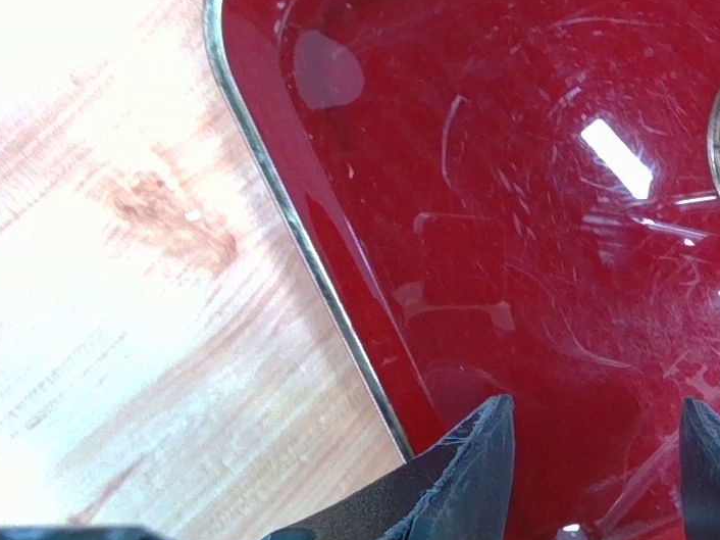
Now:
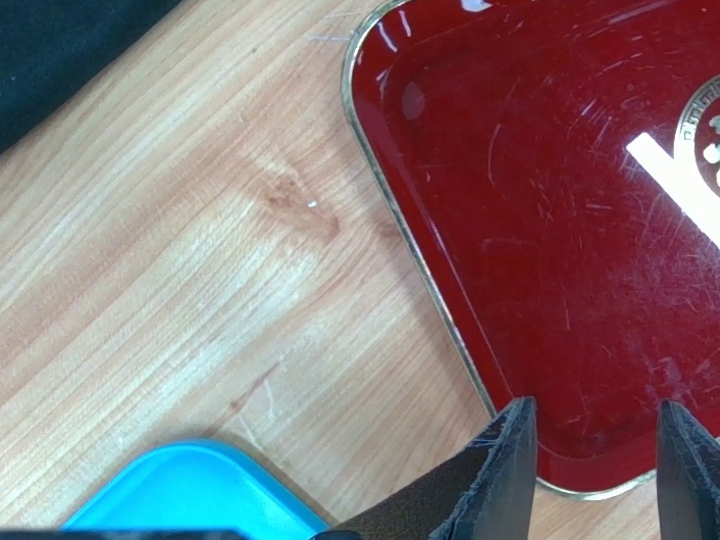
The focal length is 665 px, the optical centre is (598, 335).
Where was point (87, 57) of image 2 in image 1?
out of view
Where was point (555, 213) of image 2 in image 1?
[541, 232]
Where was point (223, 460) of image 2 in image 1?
out of view
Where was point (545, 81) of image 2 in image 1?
[529, 43]
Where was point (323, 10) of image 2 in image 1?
out of view
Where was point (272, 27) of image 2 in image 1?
out of view
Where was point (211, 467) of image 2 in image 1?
out of view
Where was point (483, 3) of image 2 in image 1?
out of view
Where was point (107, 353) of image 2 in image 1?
out of view
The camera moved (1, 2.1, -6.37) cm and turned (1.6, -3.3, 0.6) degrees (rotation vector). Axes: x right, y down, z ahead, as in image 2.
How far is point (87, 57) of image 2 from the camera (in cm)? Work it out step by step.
Match in image 1: out of view, so can't triangulate
Depth ≈ 19.2 cm
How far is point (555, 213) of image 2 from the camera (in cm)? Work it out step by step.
Match in image 1: (541, 232)
Lens distortion: small
With the camera's turn undone = (541, 232) rotated by (-1.6, 3.3, -0.6) degrees = (579, 252)
Disparity in y = 252 − 213 = 39 px
Pixels from centre = 252 − 335 = -83 px
Depth = (focal length × move down − pixels from centre × move ahead) ÷ disparity = (665 × 2.1 − (-83) × (-6.37)) ÷ 39 = (1396.5 − 528.71) ÷ 39 = 867.79 ÷ 39 = 22.3 cm
